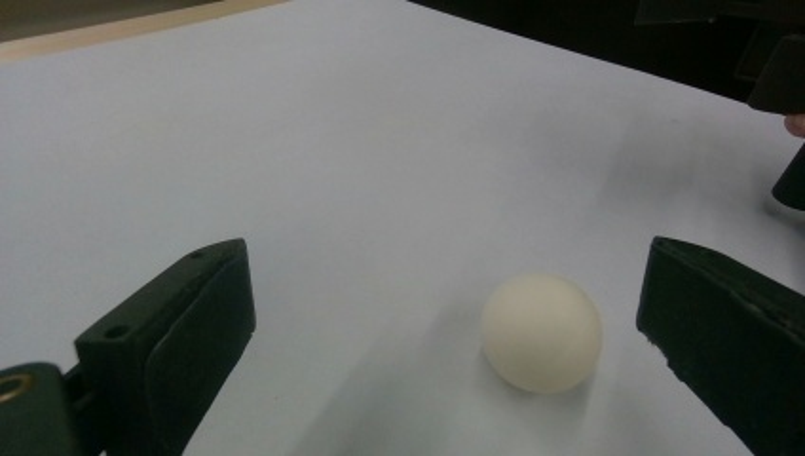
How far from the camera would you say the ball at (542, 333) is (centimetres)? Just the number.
13.5
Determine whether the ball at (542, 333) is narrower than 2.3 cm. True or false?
False
